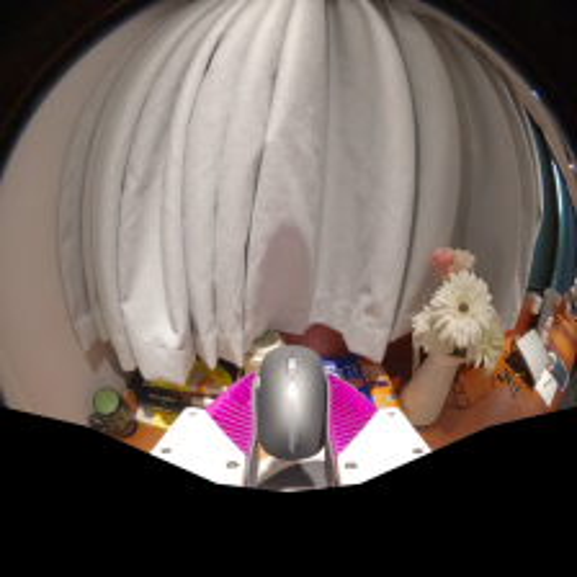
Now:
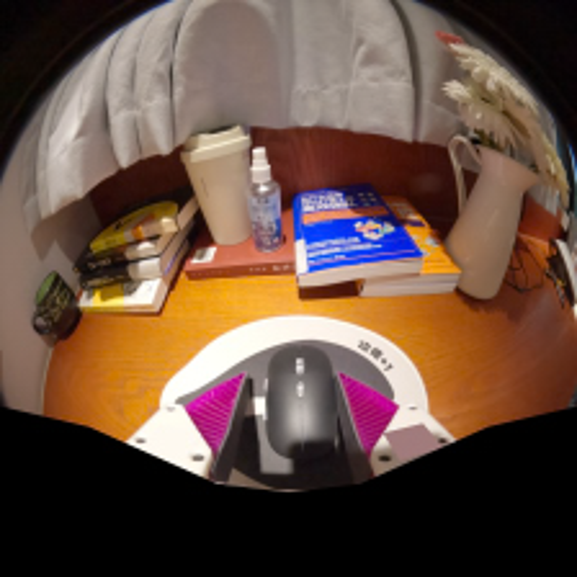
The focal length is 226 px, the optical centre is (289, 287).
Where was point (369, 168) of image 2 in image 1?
hidden
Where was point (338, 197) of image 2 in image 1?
[332, 368]
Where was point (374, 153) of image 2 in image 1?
hidden
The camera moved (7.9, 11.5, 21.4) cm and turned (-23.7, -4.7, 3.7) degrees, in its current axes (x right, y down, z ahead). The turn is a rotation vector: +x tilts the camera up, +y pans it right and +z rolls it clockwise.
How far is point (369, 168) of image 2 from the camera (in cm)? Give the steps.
Same point in image 1: hidden, so can't triangulate
Estimated depth ≈ 34.5 cm
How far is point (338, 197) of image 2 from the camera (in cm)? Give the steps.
Same point in image 1: (332, 368)
Lens distortion: too large to triangulate
Estimated depth ≈ 34.5 cm
